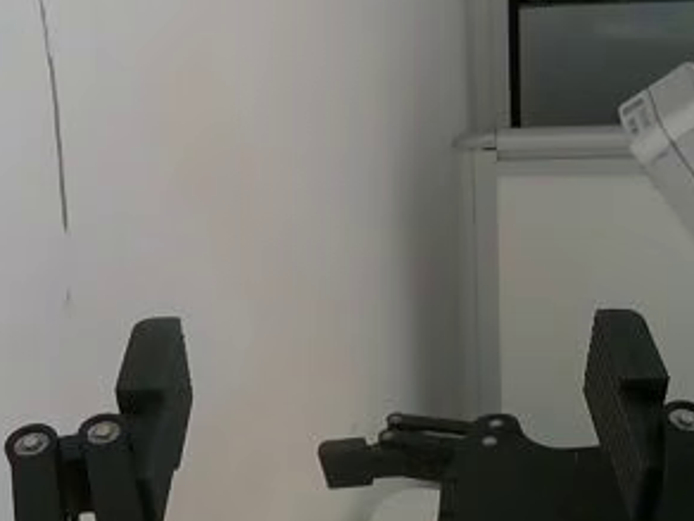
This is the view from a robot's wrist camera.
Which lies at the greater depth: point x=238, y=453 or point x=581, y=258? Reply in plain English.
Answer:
Out of point x=238, y=453 and point x=581, y=258, the one further from the camera is point x=581, y=258.
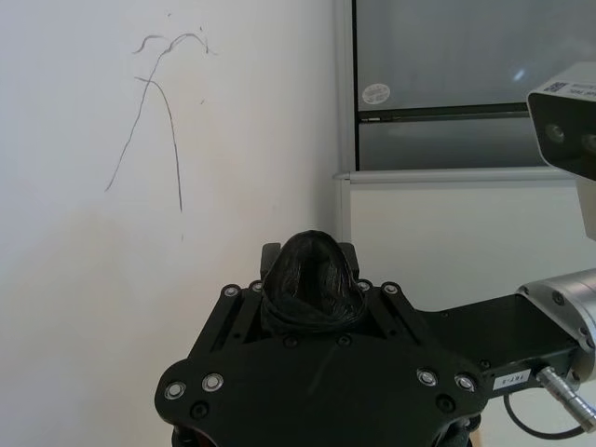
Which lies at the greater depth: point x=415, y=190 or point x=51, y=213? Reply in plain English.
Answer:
Out of point x=415, y=190 and point x=51, y=213, the one further from the camera is point x=415, y=190.
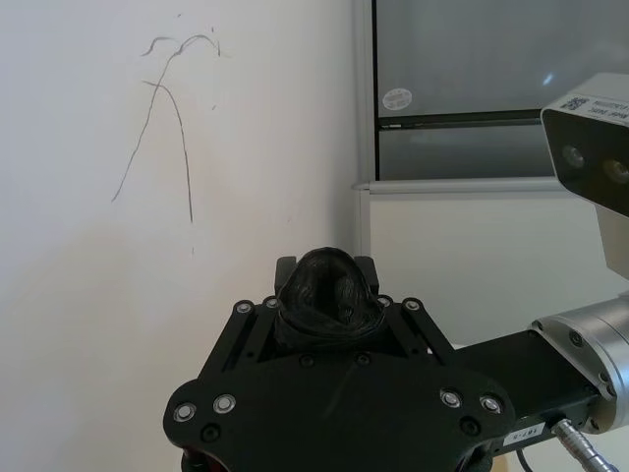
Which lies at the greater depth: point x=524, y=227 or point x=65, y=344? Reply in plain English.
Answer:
Out of point x=524, y=227 and point x=65, y=344, the one further from the camera is point x=524, y=227.
